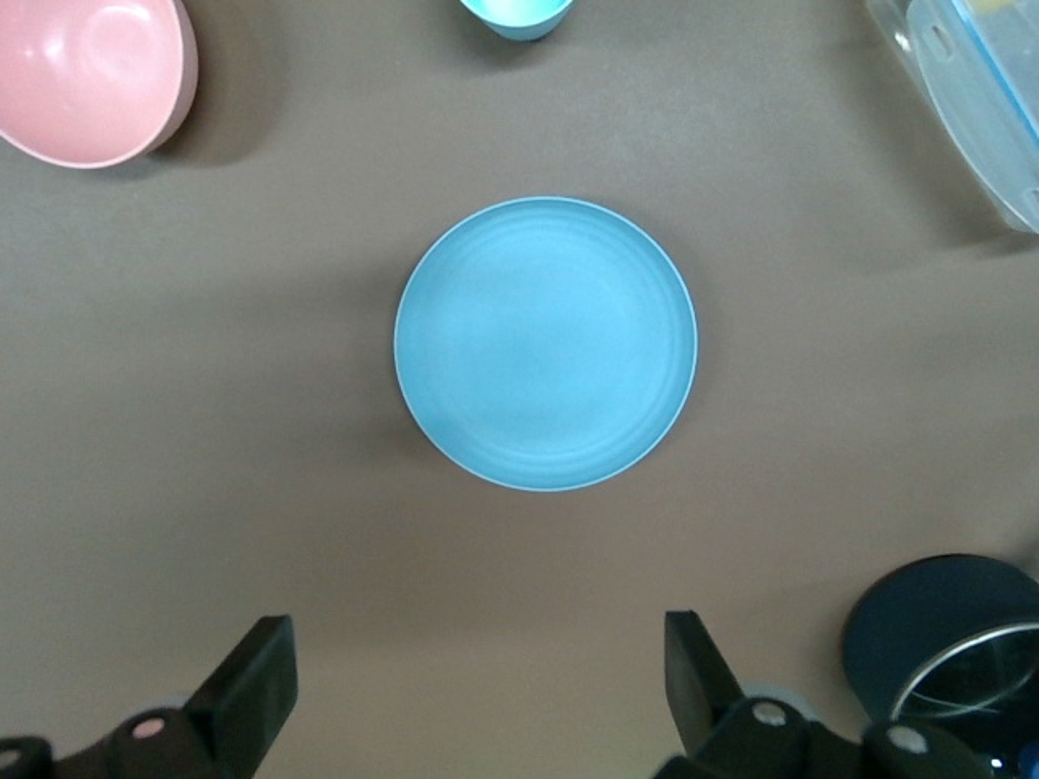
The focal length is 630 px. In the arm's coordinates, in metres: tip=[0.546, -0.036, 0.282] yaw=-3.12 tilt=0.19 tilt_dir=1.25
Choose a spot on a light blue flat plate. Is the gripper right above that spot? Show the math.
Light blue flat plate: at (546, 343)
Where the gripper would land: (529, 357)
Gap right in the image ≈ 0.011 m
Gap up in the image ≈ 0.010 m
Image right, in the arm's axes = (cos(yaw), sin(yaw)) = (cos(-3.12), sin(-3.12)) = (-1.000, -0.022)
Image up, in the arm's axes = (-sin(yaw), cos(yaw)) = (0.022, -1.000)
Move = gap right * image right + gap up * image up = 0.011 * (-1.000, -0.022) + 0.010 * (0.022, -1.000) = (-0.011, -0.010) m
Target = tip + move = (0.546, -0.036) + (-0.011, -0.010) = (0.535, -0.046) m
Length of the move = sqrt((-0.011)^2 + (-0.010)^2) = 0.015 m
Lined up (within 0.02 m)? 0.015 < 0.02, so yes
